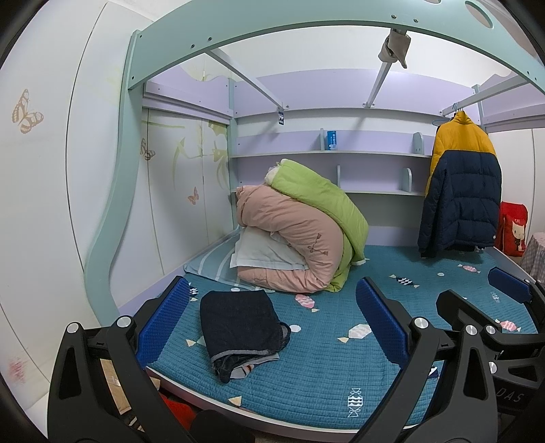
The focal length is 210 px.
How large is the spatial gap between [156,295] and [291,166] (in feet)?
2.931

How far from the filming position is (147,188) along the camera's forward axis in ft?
2.567

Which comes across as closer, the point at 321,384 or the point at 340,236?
the point at 321,384

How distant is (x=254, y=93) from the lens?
4.240 ft

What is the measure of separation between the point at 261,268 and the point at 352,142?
0.951 meters

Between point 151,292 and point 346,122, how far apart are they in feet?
4.777

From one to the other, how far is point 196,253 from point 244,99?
1091 millimetres

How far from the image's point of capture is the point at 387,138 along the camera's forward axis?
1.130 m

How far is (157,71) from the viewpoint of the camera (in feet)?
1.620

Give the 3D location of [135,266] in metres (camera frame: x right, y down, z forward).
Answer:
(-0.568, 0.192, 0.720)

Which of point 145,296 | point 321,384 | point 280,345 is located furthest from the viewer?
point 145,296

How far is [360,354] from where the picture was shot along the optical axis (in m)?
0.511

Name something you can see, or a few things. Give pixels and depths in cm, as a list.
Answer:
- pink duvet (292, 238): 88.1 cm
- teal quilted mattress cover (324, 367): 48.5 cm
- green duvet (320, 194): 96.7 cm
- white pillow (262, 252): 92.4 cm
- folded dark denim garment (238, 327): 57.0 cm

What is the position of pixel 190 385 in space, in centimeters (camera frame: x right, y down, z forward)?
(-23.1, 46.5, 41.8)

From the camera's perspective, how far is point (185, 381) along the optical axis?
42.7 cm

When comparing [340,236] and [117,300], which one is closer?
[117,300]

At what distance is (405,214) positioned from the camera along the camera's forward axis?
1221 mm

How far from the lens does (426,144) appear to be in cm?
98.3
